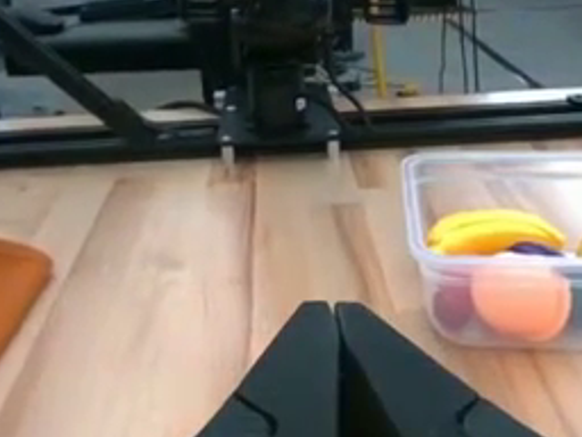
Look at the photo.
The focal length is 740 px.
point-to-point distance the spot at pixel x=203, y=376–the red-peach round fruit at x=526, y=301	19.1 cm
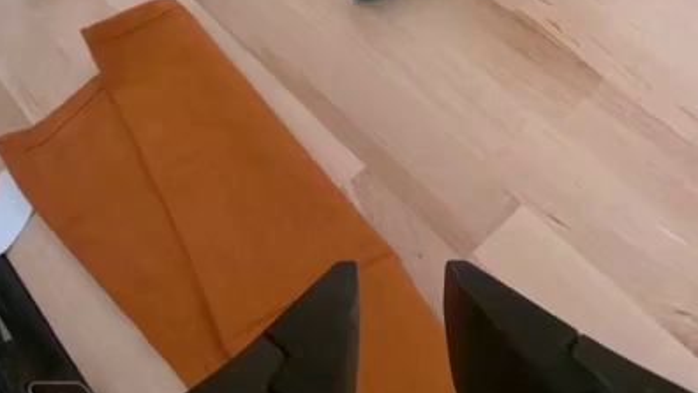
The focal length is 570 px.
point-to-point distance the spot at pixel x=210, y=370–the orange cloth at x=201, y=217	8.7 cm
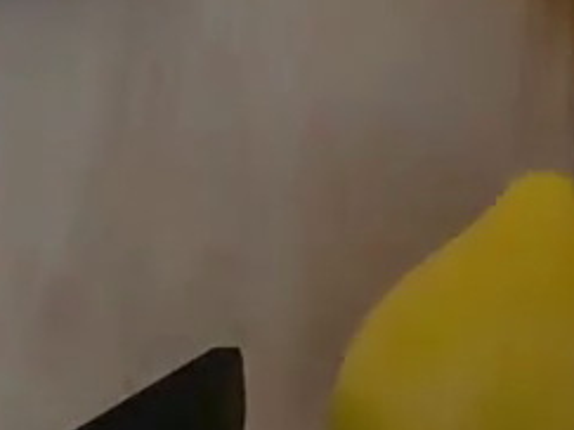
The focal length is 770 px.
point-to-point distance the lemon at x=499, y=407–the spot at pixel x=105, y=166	6.8 cm
